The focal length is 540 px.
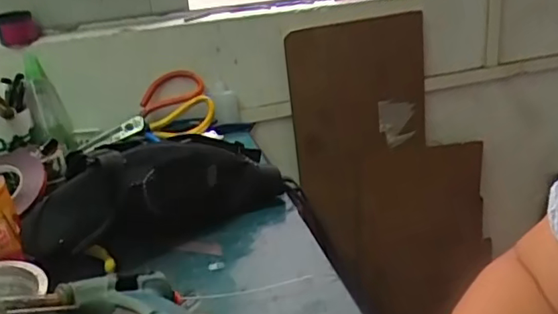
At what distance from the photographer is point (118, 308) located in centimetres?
41.7

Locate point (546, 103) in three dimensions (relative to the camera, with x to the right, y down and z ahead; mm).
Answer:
(452, -90, 906)

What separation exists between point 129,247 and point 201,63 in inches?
12.10

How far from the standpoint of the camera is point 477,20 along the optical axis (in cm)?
85.4

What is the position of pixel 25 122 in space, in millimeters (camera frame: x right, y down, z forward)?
(-354, -48, 748)

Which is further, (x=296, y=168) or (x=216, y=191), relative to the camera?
(x=296, y=168)

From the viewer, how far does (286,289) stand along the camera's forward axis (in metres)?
0.492

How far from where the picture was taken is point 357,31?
2.769 feet

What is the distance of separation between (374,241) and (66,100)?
0.586 metres

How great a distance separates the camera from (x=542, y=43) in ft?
2.898

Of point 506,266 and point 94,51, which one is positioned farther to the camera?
point 94,51

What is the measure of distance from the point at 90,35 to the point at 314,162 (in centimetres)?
39.2

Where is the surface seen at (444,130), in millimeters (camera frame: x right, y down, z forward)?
(273, -44, 884)

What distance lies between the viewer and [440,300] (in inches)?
40.22

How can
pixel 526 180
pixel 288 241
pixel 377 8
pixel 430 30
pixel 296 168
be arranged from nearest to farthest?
1. pixel 288 241
2. pixel 377 8
3. pixel 430 30
4. pixel 296 168
5. pixel 526 180

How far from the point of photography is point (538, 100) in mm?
920

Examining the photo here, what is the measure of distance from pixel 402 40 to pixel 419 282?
0.450 m

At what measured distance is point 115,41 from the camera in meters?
0.765

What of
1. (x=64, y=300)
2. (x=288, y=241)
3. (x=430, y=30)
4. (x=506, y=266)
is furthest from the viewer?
(x=430, y=30)

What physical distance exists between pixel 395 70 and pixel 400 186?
244mm

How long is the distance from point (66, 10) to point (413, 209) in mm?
654

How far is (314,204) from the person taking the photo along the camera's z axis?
91.3 cm

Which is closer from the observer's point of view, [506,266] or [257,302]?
[506,266]
